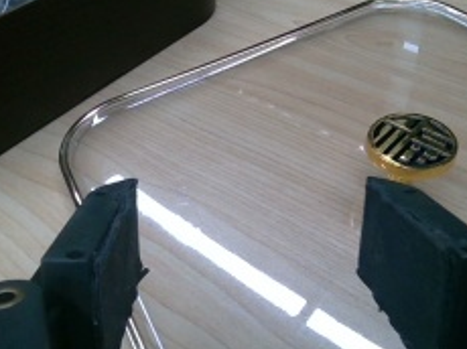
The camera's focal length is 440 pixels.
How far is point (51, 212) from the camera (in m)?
0.201
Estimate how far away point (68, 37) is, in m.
0.229
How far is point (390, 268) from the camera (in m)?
0.087
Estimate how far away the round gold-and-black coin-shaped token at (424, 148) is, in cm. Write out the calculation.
Real size: about 3.2 cm
Edges: (366, 148), (457, 148)
Apparent size = 457 - 366 = 91 px
Distance = focal length * real size / apparent size = 440 * 3.2 / 91 = 15.5 cm
